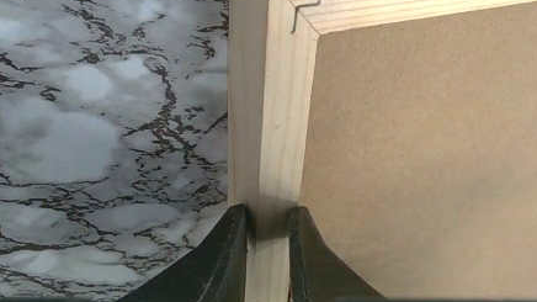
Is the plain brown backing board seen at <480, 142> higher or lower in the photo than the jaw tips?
Higher.
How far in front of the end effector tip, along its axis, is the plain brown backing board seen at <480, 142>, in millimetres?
52 millimeters.
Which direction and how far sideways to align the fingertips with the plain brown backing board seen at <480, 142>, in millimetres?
86 millimeters to the right.
